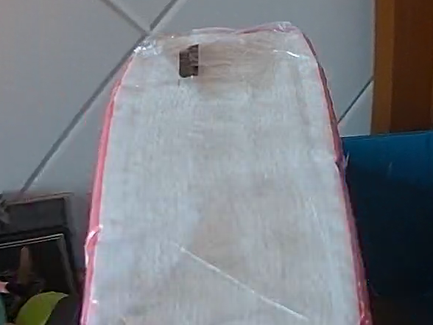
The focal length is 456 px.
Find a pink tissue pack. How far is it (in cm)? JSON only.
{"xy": [224, 225], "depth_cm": 8.4}
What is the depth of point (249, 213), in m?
0.085
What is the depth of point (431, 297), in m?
0.698
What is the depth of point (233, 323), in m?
0.073
